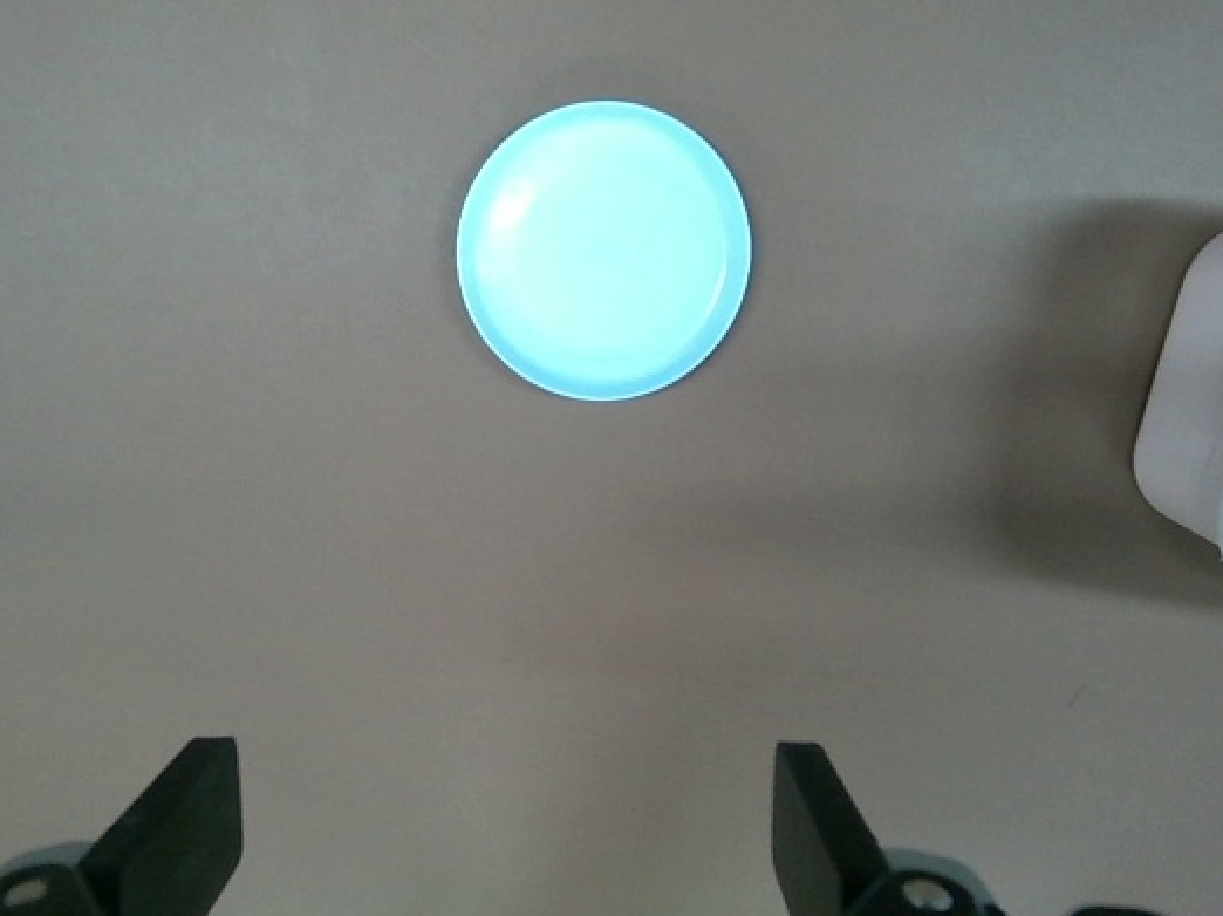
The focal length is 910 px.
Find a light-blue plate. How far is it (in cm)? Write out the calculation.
Pixel: (605, 247)
Endpoints: (604, 101), (604, 399)
Size in pixels = 399 - 101 = 298 px
Actual size: about 18.5 cm
Depth = focal length * actual size / size in pixels = 910 * 18.5 / 298 = 56.5 cm
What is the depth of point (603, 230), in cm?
58.2
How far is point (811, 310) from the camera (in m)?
0.593
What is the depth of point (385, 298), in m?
0.604
